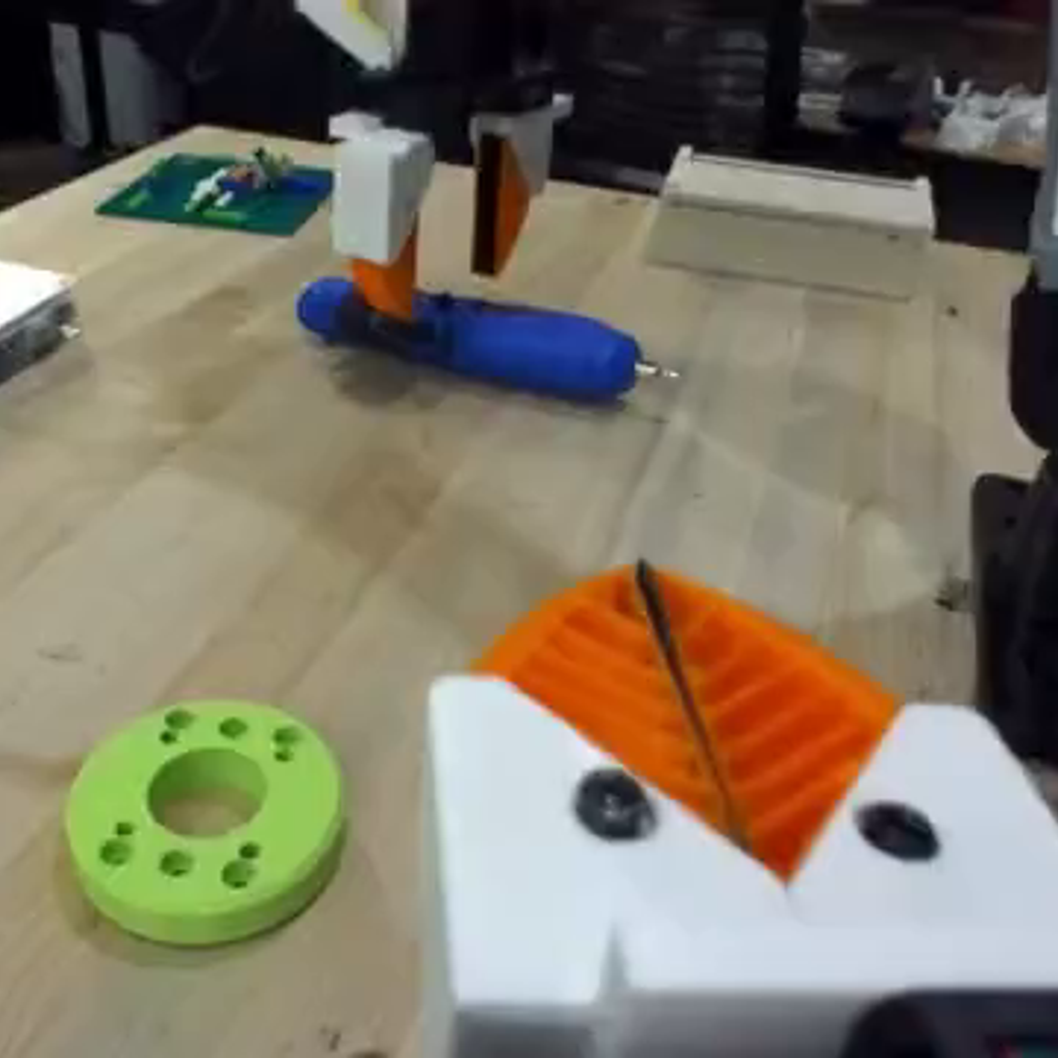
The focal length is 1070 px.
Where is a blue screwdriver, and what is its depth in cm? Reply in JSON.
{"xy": [542, 351], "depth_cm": 59.5}
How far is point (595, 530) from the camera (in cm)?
51.0
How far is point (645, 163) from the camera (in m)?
1.96
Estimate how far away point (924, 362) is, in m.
0.68
